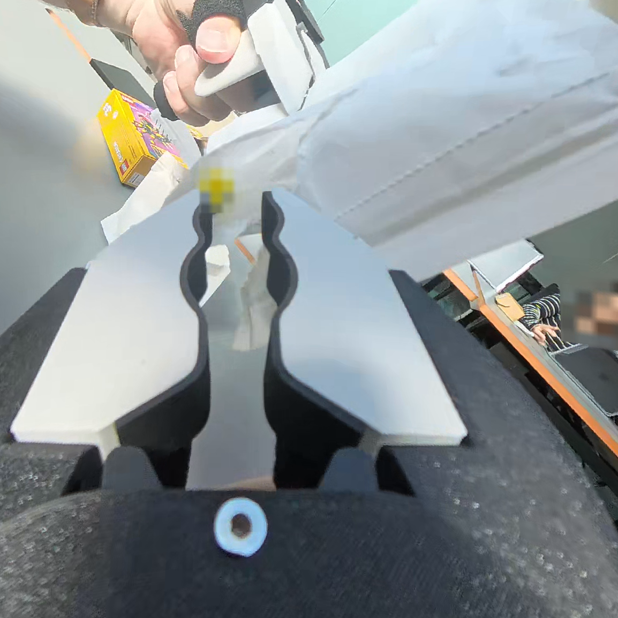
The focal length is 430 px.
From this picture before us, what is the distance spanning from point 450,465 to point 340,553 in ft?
0.072

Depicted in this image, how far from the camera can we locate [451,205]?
13.5 cm

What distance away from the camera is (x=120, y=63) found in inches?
25.98

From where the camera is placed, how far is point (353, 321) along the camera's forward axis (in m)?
0.086

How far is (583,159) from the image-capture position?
120 millimetres

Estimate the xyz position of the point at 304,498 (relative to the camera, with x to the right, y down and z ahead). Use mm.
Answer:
(-1, 22, 58)

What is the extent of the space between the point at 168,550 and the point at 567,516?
5.0 centimetres

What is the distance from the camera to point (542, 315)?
2.427 metres

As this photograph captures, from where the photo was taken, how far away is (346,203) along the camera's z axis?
141 millimetres

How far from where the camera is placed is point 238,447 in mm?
364

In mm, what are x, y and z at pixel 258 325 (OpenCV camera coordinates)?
(-22, 5, 178)

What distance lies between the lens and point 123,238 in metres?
0.095

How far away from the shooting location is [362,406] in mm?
73

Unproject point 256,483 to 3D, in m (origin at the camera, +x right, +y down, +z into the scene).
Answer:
(-0.045, 0.129, 0.359)
